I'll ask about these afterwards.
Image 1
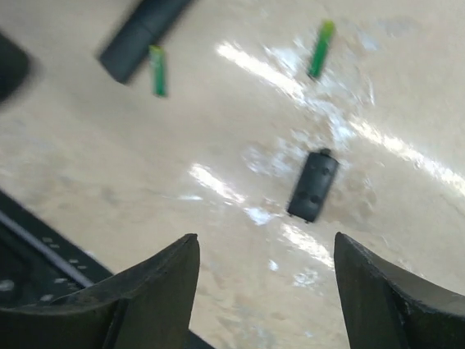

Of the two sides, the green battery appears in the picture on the right.
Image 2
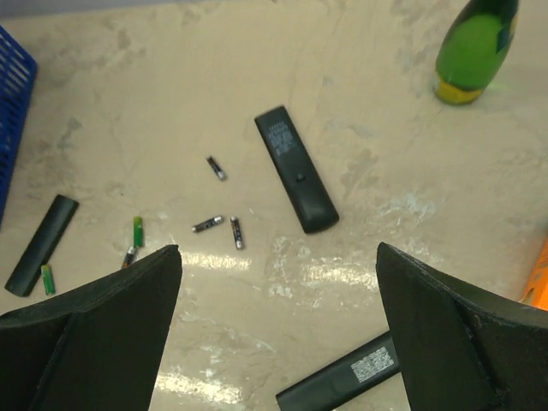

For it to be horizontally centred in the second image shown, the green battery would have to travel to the right.
